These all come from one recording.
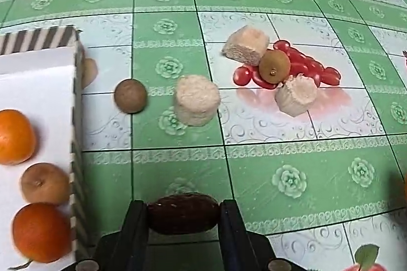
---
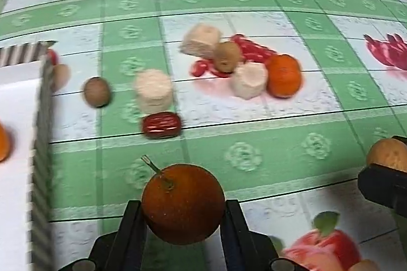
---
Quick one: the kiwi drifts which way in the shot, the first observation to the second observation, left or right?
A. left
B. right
A
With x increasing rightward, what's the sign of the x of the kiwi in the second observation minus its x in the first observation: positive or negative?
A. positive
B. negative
B
